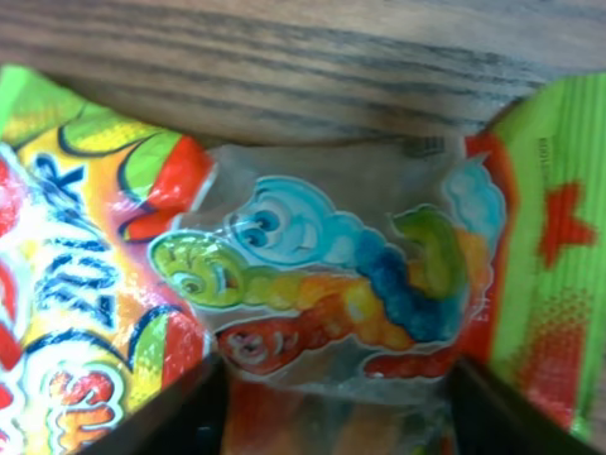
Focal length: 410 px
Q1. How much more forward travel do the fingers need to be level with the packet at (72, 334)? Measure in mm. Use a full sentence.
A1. Along the gripper's pointing direction, the packet at (72, 334) lies ahead of the fingertips by 6 mm.

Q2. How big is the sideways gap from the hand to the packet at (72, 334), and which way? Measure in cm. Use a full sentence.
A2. Seen from the wrist camera, the packet at (72, 334) is offset from the fingertips by 6.4 cm left.

